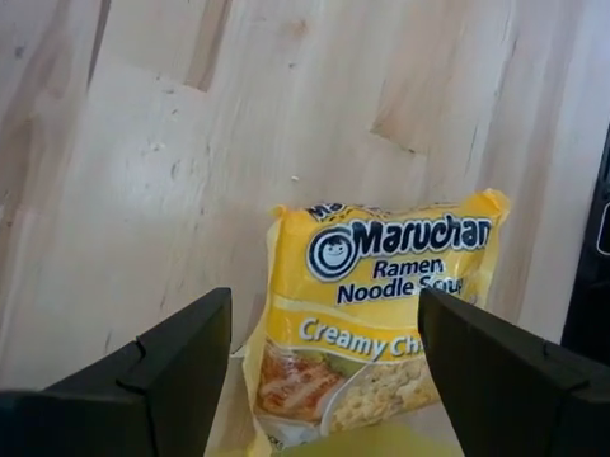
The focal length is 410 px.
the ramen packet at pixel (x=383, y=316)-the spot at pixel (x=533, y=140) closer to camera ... The ramen packet at pixel (x=383, y=316)
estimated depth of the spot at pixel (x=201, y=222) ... 17.7 cm
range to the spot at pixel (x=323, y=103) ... 20.2 cm
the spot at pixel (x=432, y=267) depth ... 18.5 cm
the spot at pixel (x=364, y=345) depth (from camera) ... 17.7 cm
